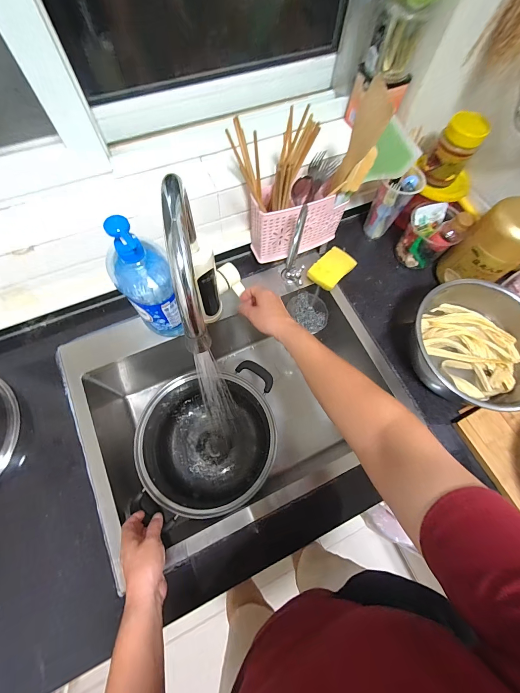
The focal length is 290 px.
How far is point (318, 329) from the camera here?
2.087 feet

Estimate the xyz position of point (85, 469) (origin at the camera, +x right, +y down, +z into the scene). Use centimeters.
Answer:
(-30.4, 21.4, 51.1)

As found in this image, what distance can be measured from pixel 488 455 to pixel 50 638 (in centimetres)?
76.9

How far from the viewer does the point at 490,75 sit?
513 millimetres

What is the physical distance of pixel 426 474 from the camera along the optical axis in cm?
27.9

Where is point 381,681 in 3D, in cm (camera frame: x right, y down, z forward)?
(8.4, 23.2, 20.2)

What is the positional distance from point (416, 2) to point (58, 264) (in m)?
0.72

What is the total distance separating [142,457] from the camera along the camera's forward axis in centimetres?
55.9

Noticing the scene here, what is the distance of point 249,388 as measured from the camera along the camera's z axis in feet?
2.02

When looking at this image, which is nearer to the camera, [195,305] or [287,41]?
[195,305]

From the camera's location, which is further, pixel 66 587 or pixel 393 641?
pixel 66 587

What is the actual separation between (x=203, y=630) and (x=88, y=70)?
155.9 cm

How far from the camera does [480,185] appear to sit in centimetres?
62.4

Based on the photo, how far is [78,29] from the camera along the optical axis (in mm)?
577

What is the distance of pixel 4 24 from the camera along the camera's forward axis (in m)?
0.32

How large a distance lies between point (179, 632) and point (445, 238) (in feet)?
4.41

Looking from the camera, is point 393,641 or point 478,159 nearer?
point 393,641

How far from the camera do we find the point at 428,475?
0.911 feet

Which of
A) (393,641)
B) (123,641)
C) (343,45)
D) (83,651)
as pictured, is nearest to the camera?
(393,641)

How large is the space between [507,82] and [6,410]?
1064 millimetres

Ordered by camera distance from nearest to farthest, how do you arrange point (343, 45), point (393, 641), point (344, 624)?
1. point (393, 641)
2. point (344, 624)
3. point (343, 45)

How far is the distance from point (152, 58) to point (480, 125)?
78.2 centimetres

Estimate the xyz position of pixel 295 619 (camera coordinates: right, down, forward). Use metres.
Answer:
(0.042, 0.324, 0.347)
